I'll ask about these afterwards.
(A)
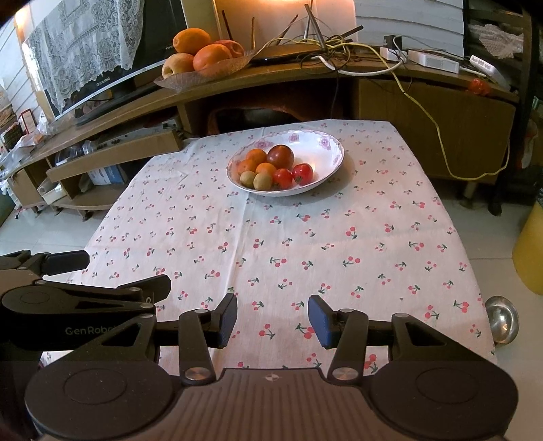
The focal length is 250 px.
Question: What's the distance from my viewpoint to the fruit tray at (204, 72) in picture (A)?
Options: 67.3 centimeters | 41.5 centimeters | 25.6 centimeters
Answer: 41.5 centimeters

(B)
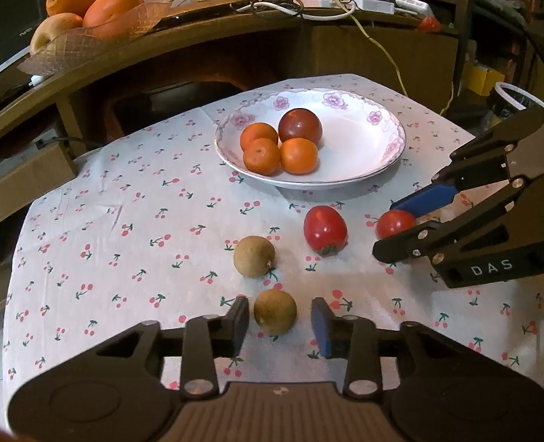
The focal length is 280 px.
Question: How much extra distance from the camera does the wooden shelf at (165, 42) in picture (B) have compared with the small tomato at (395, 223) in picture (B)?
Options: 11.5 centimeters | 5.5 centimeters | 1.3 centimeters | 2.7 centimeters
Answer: 11.5 centimeters

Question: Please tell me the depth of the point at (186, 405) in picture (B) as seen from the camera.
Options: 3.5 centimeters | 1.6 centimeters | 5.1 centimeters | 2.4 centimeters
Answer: 5.1 centimeters

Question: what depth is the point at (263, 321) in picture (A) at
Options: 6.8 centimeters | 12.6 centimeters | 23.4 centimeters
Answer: 23.4 centimeters

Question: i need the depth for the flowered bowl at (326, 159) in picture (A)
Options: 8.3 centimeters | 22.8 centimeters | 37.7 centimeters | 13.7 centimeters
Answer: 37.7 centimeters

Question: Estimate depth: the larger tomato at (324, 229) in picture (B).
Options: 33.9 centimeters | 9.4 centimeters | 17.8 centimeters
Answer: 17.8 centimeters

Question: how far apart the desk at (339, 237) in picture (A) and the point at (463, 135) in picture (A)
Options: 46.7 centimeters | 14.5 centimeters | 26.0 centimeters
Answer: 46.7 centimeters

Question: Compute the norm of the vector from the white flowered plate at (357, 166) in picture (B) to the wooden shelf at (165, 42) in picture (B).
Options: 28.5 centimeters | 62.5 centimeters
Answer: 28.5 centimeters

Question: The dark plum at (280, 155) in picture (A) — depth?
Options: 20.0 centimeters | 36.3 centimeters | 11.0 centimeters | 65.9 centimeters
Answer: 36.3 centimeters

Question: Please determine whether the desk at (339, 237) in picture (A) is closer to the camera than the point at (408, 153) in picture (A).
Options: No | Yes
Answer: Yes

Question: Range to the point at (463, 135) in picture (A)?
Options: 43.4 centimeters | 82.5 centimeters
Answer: 43.4 centimeters

